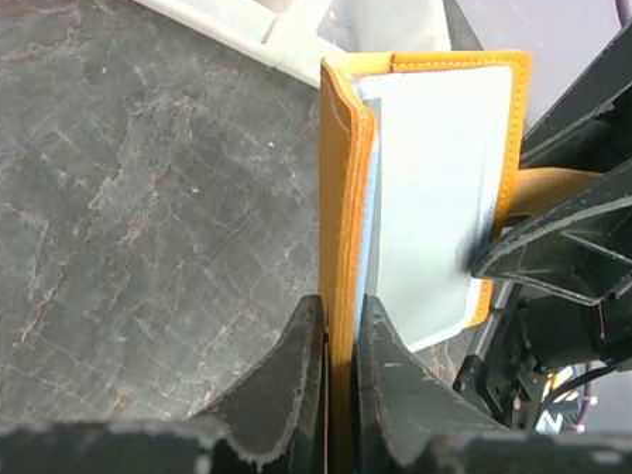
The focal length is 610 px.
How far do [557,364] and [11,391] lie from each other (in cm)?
41.7

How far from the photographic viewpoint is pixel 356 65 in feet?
0.509

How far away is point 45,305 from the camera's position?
0.261 meters

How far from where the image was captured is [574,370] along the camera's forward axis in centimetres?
57.1

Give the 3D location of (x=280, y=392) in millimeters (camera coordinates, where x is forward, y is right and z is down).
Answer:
(88, -5, 22)

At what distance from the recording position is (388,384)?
0.090 metres

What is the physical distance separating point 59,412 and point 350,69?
187mm

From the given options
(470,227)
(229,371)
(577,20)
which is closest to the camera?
(470,227)

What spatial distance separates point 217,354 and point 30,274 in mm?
97

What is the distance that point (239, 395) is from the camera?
0.290ft

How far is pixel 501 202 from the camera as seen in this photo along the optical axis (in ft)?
0.680

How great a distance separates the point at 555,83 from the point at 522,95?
1.881 feet

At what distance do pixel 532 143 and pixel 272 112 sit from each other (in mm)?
208

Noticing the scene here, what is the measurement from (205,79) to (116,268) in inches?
5.30

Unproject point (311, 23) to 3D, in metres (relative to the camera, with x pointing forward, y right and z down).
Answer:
(0.363, -0.002, -0.128)

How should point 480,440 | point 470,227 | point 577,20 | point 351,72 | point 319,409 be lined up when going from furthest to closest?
1. point 577,20
2. point 470,227
3. point 351,72
4. point 319,409
5. point 480,440

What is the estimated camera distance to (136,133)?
31.8 cm

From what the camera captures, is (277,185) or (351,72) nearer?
(351,72)

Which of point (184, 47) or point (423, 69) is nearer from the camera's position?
point (423, 69)

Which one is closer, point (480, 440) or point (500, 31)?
point (480, 440)

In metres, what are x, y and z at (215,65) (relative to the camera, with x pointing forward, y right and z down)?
(0.373, -0.061, -0.104)

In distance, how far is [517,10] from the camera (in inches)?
26.70

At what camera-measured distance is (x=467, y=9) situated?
699 mm
